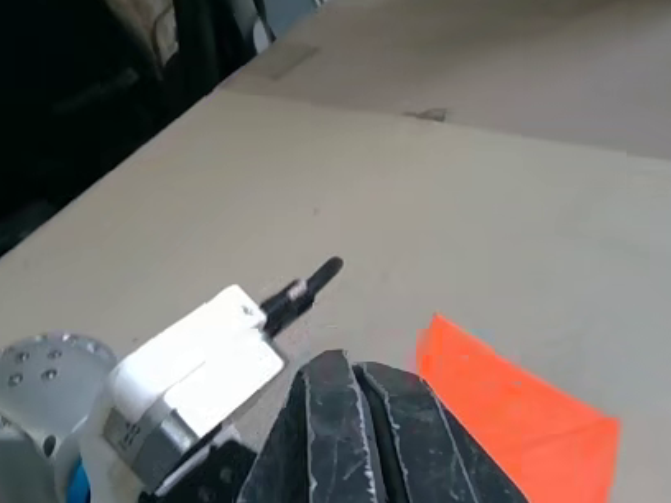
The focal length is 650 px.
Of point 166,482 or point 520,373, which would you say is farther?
point 520,373

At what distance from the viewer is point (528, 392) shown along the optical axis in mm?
238

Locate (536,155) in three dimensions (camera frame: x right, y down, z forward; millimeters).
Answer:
(106, -50, 349)

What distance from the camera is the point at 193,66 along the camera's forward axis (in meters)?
0.846

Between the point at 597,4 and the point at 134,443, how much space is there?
423 millimetres

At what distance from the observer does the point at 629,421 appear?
0.212m

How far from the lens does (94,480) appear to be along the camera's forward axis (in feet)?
0.624

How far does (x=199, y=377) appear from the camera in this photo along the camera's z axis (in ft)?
0.509

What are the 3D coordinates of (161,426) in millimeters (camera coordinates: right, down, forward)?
(-42, 42, 151)

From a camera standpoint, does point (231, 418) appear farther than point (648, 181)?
No

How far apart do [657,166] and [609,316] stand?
9.1 cm

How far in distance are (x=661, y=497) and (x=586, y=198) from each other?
0.503 ft

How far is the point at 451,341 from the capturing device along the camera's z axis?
0.274 metres

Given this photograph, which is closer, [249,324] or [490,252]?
[249,324]

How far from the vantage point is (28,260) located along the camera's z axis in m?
0.589

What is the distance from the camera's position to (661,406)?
0.693 ft

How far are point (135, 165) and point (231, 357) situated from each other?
21.53 inches

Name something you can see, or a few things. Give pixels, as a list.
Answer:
- paper [527, 434]
